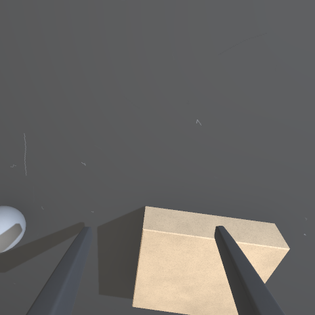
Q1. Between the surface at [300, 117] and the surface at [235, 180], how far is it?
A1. about 65 mm

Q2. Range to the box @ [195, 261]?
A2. about 183 mm

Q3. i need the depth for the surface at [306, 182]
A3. about 171 mm

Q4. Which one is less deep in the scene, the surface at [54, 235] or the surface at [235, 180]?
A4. the surface at [235, 180]

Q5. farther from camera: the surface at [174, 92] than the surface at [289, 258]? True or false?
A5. false

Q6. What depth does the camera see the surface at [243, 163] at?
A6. about 164 mm

